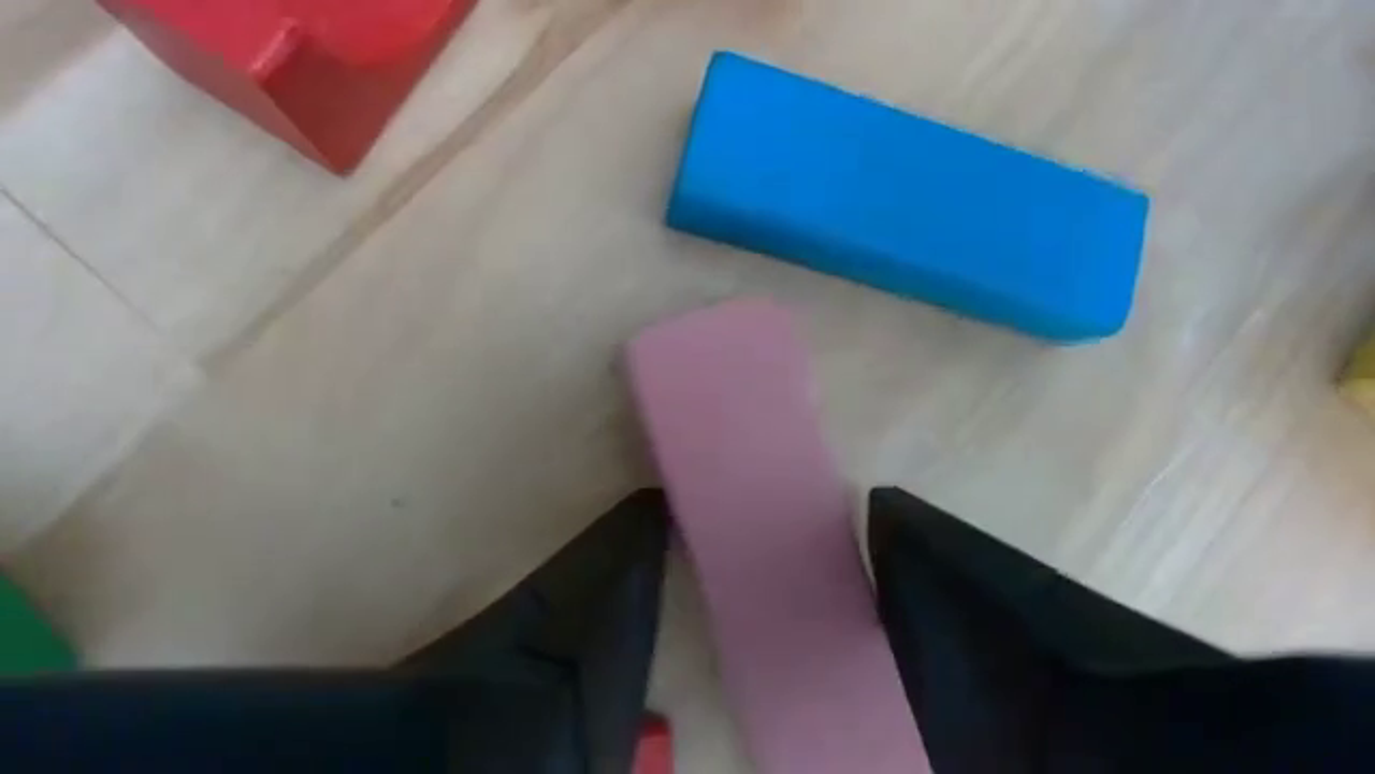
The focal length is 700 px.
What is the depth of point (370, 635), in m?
0.097
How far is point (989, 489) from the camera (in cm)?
11.4
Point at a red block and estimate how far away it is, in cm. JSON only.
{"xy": [282, 52], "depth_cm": 7.8}
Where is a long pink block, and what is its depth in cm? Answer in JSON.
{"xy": [740, 495], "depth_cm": 9.8}
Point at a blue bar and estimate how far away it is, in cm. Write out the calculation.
Pixel: (903, 194)
Edge pixels: (688, 136), (1139, 271)
Span in pixels = sqrt((1139 - 688)^2 + (271 - 136)^2) = 471 px
True span: about 7.1 cm
Distance = focal length * true span / span in pixels = 700 * 7.1 / 471 = 10.6 cm
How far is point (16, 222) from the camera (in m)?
0.093
